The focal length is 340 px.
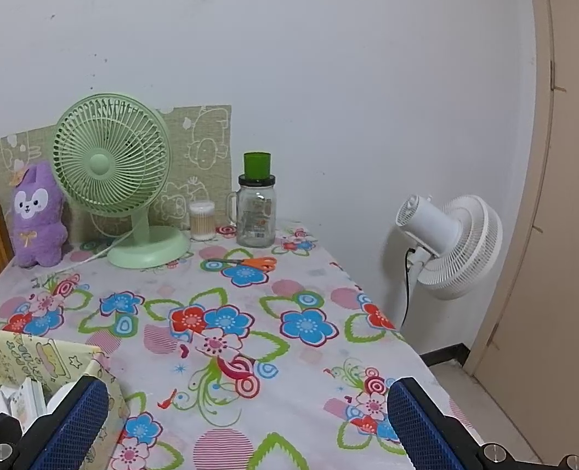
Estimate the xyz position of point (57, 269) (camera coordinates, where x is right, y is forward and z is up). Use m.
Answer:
(-0.467, 0.565, -0.056)

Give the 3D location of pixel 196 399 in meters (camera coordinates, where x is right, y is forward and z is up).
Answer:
(-0.099, 0.323, -0.177)

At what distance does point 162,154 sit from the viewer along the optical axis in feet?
1.635

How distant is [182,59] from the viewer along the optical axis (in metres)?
0.628

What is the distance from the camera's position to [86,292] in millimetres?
493

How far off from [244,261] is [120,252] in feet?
0.805

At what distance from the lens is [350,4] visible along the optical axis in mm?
679

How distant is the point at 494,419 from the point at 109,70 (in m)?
1.724

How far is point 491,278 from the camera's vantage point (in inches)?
46.42

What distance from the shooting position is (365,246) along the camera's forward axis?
0.952 meters

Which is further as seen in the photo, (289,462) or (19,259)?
(19,259)

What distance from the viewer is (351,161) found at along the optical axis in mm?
841

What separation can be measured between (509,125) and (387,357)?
1.018 m

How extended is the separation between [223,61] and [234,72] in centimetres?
3.4

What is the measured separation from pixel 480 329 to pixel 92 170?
58.35 inches

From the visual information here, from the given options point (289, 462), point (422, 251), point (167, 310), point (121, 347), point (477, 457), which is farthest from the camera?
point (422, 251)

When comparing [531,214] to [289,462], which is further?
[531,214]

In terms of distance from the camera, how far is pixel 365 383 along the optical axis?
362mm

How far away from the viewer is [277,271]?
59.7 cm

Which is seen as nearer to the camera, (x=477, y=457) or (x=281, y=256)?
(x=477, y=457)

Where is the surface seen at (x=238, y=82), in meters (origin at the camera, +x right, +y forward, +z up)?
(-0.101, 0.686, 0.339)

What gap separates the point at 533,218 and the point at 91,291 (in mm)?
1343

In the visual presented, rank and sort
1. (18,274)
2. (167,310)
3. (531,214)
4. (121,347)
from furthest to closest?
1. (531,214)
2. (18,274)
3. (167,310)
4. (121,347)
